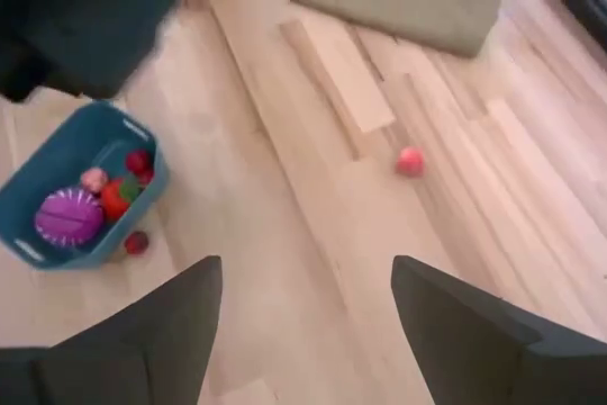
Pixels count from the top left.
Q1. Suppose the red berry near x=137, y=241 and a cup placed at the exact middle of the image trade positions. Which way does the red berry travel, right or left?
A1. right

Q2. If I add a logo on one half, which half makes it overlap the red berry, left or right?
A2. left

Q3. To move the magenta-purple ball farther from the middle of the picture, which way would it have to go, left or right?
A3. left

